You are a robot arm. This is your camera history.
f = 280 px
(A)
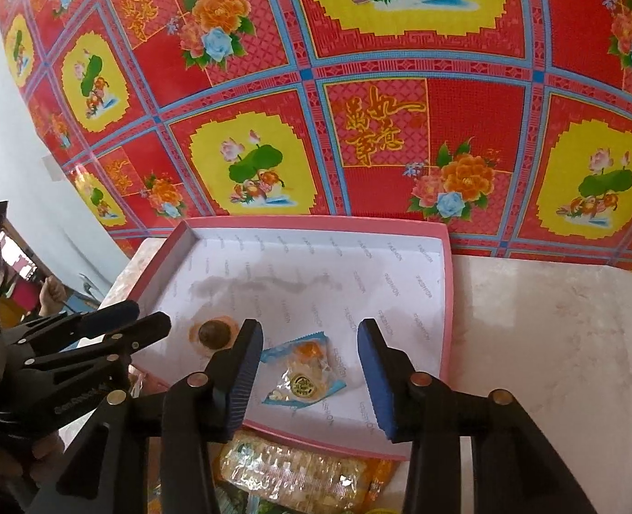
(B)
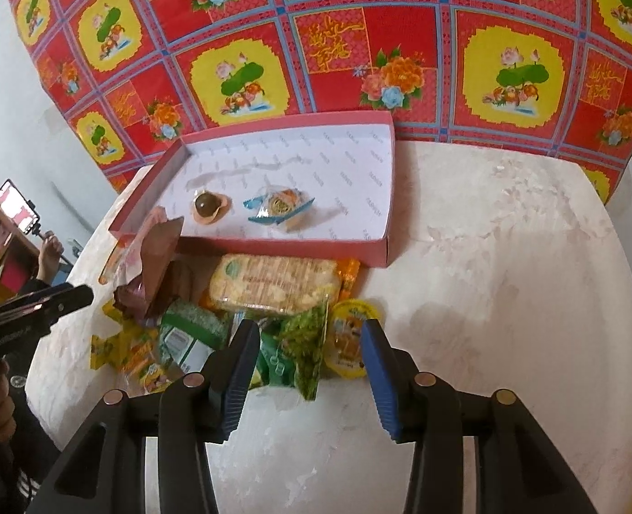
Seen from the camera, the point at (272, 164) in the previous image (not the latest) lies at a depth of 22 centimetres.
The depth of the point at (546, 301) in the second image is 14 centimetres.
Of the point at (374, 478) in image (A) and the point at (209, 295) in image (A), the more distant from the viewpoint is the point at (209, 295) in image (A).
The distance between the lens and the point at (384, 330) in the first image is 19 centimetres.
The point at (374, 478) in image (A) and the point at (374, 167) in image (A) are 20 centimetres apart.
